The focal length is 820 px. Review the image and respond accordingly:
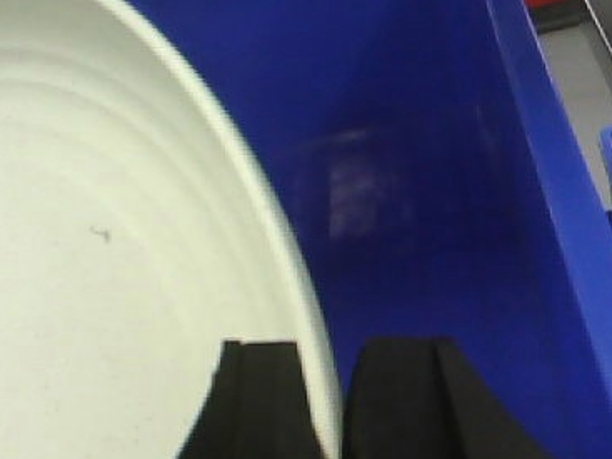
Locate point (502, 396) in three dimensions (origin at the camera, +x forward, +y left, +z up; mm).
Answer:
(434, -103, -87)

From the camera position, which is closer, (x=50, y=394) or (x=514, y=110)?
(x=50, y=394)

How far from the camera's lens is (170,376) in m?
0.168

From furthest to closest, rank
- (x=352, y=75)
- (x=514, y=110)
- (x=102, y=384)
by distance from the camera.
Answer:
(x=352, y=75), (x=514, y=110), (x=102, y=384)

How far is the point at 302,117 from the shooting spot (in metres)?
0.642

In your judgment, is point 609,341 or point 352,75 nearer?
point 609,341

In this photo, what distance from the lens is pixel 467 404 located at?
0.320 ft

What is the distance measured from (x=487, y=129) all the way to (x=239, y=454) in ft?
1.757

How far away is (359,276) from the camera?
0.533m

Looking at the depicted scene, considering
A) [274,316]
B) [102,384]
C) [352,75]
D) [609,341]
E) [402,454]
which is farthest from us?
[352,75]

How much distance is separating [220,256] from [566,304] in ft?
0.546

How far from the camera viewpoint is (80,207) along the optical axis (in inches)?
6.98

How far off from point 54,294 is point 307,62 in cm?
45.4

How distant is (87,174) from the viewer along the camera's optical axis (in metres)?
0.176

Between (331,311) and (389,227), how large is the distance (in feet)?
0.245

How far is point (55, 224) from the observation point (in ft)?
0.591

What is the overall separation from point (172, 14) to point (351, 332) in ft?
0.871

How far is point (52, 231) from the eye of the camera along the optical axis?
18.1 cm

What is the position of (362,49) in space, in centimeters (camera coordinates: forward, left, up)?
(60.1, -4.2, 13.4)

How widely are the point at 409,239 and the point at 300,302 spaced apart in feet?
1.408

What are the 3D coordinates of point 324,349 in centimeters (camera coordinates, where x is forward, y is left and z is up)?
(11.3, -0.3, -1.6)

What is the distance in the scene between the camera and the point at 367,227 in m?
0.564

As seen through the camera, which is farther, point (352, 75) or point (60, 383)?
point (352, 75)
